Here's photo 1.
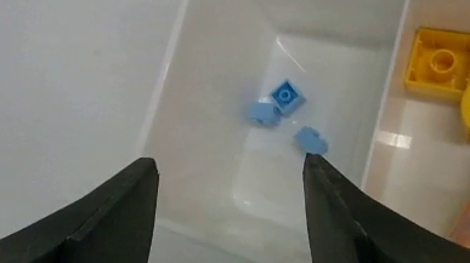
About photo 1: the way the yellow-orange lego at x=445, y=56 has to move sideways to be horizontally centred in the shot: left.
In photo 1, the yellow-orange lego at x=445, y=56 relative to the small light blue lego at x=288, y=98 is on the right.
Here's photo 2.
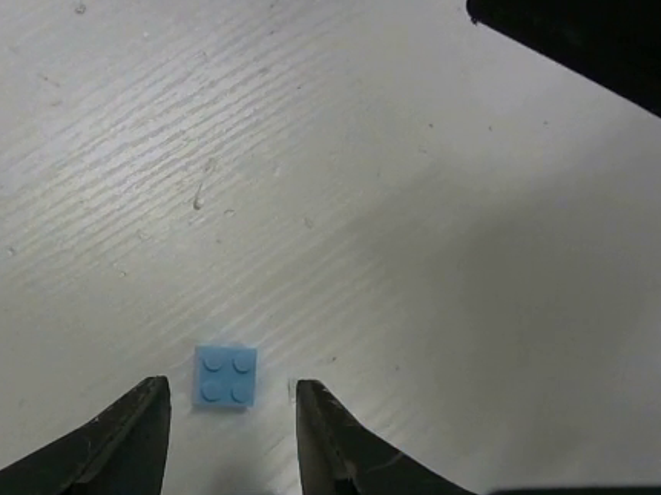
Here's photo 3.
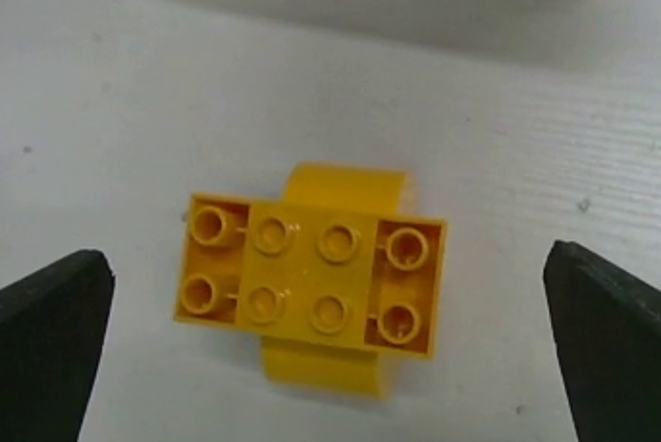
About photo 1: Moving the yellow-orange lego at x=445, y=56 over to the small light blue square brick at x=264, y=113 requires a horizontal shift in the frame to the left.
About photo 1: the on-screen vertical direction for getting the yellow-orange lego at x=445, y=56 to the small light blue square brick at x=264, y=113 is down
